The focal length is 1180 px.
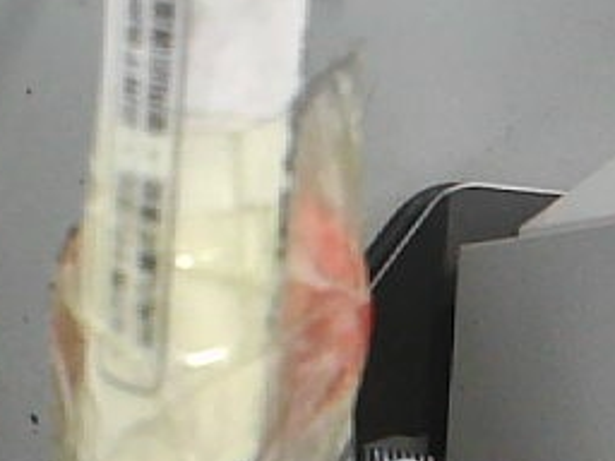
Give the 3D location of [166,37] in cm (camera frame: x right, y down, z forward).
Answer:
(-1.0, -1.3, 8.1)

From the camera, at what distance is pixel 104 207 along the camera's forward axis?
3.46 inches

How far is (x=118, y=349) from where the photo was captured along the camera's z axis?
90 millimetres

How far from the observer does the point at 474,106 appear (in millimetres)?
1105

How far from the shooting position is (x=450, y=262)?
3.045 ft

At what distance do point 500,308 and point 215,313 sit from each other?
0.727 metres

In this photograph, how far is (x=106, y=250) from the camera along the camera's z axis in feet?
0.291

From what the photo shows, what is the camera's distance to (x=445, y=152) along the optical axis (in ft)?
3.586

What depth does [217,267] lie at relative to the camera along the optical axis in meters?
0.087

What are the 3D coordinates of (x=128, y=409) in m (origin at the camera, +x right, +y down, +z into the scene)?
(-0.014, 0.014, 0.091)

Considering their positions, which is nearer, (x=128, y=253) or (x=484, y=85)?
(x=128, y=253)

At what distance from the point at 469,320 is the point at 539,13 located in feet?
1.300

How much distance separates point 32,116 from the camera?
1.063 metres

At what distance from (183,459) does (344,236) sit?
0.024 meters

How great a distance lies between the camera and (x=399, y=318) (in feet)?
3.011

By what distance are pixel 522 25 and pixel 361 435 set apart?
439mm

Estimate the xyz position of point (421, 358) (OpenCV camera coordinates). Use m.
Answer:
(0.085, 0.097, 0.903)

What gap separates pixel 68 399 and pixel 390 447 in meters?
0.787

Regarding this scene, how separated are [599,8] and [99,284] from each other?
3.610 ft

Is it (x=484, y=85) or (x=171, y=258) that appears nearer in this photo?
(x=171, y=258)
